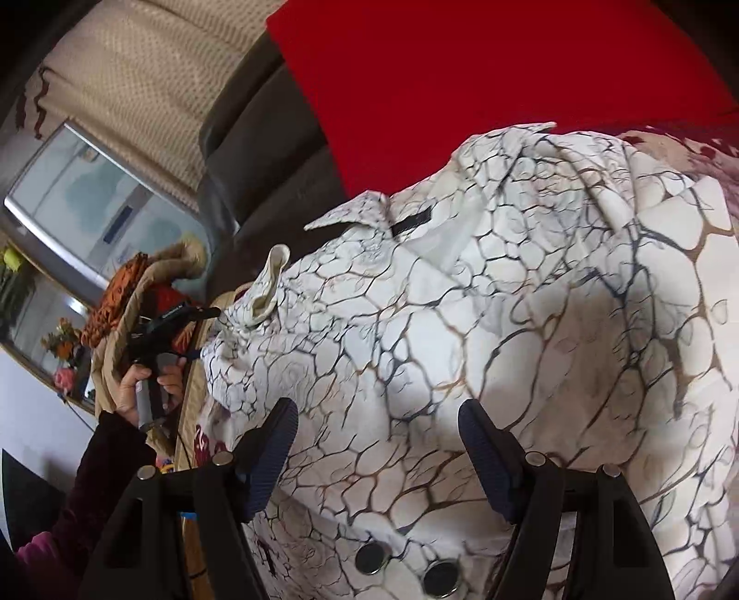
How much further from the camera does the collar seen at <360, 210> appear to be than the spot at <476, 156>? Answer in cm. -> 7.9
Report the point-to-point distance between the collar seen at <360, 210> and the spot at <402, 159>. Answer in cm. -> 13.4
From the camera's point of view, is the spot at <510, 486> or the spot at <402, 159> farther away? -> spot at <402, 159>
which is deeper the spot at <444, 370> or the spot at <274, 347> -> spot at <274, 347>
